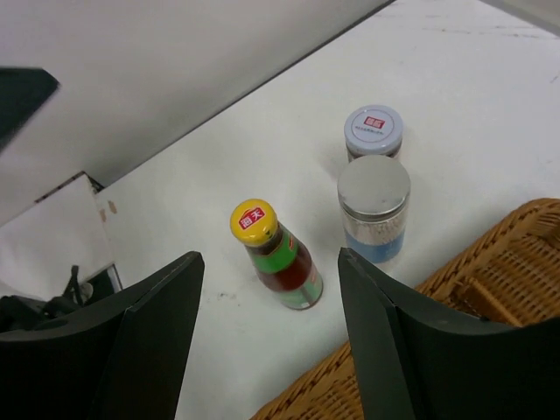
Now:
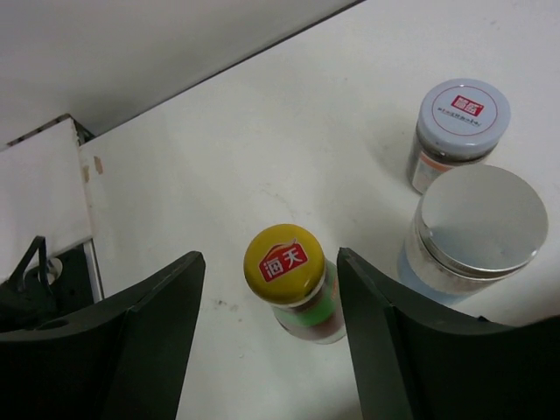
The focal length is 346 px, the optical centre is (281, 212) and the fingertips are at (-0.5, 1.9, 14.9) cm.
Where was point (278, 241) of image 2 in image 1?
[248, 208]
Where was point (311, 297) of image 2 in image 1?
[269, 240]
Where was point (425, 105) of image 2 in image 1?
[347, 126]
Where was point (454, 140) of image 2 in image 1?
[369, 146]
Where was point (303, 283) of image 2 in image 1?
[262, 228]
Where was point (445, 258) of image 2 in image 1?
[356, 213]
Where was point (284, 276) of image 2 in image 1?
[253, 226]
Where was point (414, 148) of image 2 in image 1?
[347, 157]
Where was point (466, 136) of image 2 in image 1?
[376, 142]
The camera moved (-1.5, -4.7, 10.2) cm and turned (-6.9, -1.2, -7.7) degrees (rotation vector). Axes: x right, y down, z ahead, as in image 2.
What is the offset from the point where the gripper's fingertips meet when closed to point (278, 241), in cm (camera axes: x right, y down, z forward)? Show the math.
In image 1: (248, 208)
Lens distortion: small
Corrected for the turn = (248, 208) rotated by (6.9, 1.2, 7.7) degrees = (259, 162)
Parallax in y = 162 - 241 = -79 px
Pixels from centre = 162 - 212 = -50 px
Depth = (focal length × move down - pixels from centre × move ahead) / parallax = (346 × (-4.7) - (-50) × 10.2) / (-79) = (-1626.2 - (-510)) / (-79) = -1116.2 / (-79) = 14.1 cm
Right of the camera = (x - centre x) × depth / focal length = (278 - 281) × 14.1 / 346 = -0.1 cm
Down from the camera = (y - centre y) × depth / focal length = (241 - 212) × 14.1 / 346 = 1.2 cm
From the fingertips = (right, down, depth) - fingertips = (-0.1, 1.2, 14.1) - (-0.5, 1.9, 14.9) = (0.4, -0.7, -0.8) cm
Would the fingertips close on that exact spot? maybe
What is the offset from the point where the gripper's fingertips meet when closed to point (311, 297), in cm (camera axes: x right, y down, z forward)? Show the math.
In image 1: (269, 240)
Lens distortion: small
Corrected for the turn = (269, 240) rotated by (6.9, 1.2, 7.7) degrees = (275, 197)
Parallax in y = 197 - 297 = -100 px
Pixels from centre = 197 - 212 = -15 px
Depth = (focal length × move down - pixels from centre × move ahead) / parallax = (346 × (-4.7) - (-15) × 10.2) / (-100) = (-1626.2 - (-153)) / (-100) = -1473.2 / (-100) = 14.7 cm
Right of the camera = (x - centre x) × depth / focal length = (311 - 281) × 14.7 / 346 = 1.3 cm
Down from the camera = (y - centre y) × depth / focal length = (297 - 212) × 14.7 / 346 = 3.6 cm
From the fingertips = (right, down, depth) - fingertips = (1.3, 3.6, 14.7) - (-0.5, 1.9, 14.9) = (1.8, 1.7, -0.2) cm
Would the fingertips close on that exact spot? maybe
